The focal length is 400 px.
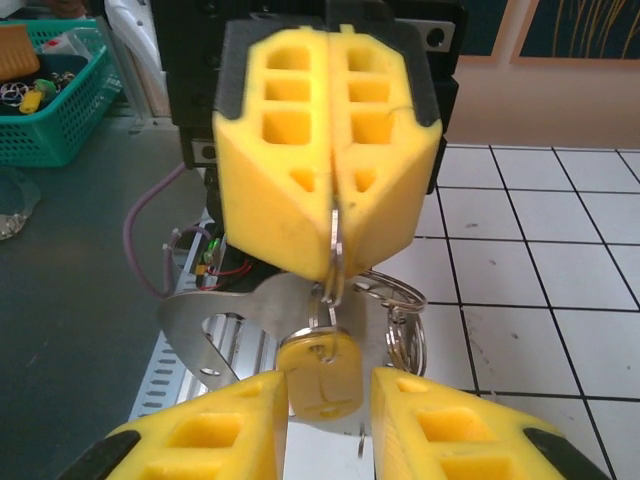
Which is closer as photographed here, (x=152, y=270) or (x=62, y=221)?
(x=152, y=270)

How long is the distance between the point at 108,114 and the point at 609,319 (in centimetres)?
81.8

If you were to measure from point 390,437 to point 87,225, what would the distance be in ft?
1.855

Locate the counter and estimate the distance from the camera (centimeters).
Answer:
(560, 250), 49.3 centimeters

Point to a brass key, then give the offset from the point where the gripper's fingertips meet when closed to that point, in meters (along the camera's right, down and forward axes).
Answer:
[322,365], offset (-0.001, -0.003, 0.009)

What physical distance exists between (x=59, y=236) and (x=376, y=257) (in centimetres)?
55.7

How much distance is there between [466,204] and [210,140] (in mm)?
471

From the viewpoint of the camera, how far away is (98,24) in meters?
0.586

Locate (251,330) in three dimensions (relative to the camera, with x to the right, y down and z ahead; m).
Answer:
(-0.074, 0.093, 0.427)

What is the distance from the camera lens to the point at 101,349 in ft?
1.350

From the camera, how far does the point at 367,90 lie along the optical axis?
9.4cm

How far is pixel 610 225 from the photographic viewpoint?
1.709 feet

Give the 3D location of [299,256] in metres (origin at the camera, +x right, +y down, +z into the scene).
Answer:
(-0.004, 0.003, 0.082)

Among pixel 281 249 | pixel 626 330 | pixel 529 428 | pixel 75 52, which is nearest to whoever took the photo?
pixel 529 428

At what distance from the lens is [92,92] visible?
0.647 metres

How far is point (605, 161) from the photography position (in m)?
0.611

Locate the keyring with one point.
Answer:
(338, 285)

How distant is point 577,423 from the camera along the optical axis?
0.358 m

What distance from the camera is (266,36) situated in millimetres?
100

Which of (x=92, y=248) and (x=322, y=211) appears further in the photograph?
(x=92, y=248)
